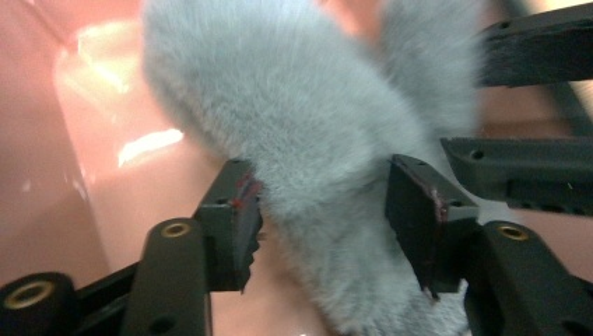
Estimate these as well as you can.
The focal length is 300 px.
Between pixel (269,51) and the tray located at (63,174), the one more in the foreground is pixel (269,51).
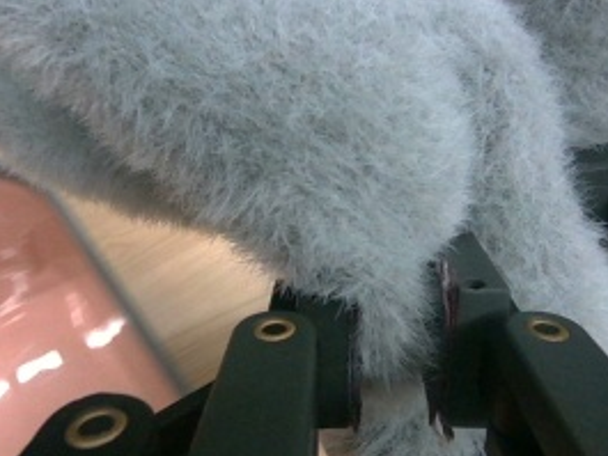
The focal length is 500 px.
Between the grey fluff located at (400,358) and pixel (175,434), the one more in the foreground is pixel (175,434).
